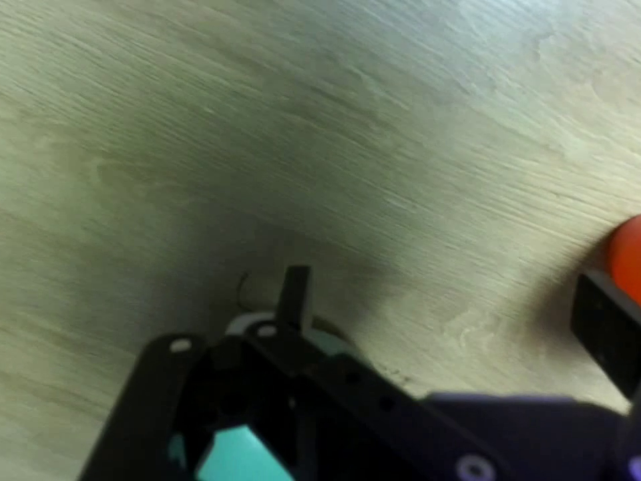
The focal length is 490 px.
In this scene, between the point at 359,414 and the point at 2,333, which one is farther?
the point at 2,333

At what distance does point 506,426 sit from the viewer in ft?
0.284

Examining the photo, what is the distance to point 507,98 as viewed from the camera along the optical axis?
0.856 ft

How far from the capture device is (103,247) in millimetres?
298

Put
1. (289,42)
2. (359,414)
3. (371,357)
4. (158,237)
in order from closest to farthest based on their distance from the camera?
(359,414)
(289,42)
(158,237)
(371,357)

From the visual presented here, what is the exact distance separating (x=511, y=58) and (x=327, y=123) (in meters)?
0.102

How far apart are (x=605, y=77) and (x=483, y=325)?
6.34 inches

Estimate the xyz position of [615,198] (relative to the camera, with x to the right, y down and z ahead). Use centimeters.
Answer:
(17.3, -2.5, 28.1)

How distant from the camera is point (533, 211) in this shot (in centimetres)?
28.5

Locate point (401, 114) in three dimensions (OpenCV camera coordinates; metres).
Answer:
(0.044, -0.069, 0.265)

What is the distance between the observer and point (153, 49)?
25.5 centimetres

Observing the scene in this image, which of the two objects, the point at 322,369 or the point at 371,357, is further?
the point at 371,357

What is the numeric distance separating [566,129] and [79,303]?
308mm

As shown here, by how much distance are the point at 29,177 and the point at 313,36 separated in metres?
0.177

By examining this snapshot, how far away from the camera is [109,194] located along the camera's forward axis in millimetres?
285

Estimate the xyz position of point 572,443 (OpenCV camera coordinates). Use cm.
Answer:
(4.3, 3.5, 8.2)

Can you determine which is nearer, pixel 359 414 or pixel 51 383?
pixel 359 414

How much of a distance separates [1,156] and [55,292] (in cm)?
8.6

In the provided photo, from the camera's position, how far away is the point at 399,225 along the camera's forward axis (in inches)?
11.41

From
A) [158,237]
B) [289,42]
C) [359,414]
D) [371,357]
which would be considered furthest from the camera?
[371,357]

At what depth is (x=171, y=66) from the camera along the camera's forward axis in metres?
0.258

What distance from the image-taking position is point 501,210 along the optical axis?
28.5cm

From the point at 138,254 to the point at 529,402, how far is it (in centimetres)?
25.6
